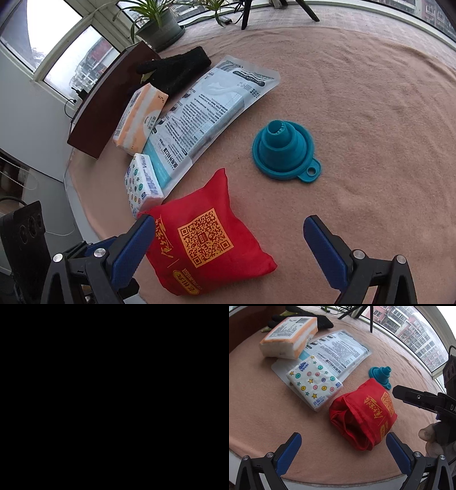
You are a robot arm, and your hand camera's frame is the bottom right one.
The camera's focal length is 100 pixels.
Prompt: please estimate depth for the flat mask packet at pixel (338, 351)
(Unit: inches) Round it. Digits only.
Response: 8

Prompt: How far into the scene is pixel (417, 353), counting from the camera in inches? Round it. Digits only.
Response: 23

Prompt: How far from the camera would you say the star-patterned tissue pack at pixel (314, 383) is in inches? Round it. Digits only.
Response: 5

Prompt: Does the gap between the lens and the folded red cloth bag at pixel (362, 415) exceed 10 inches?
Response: no

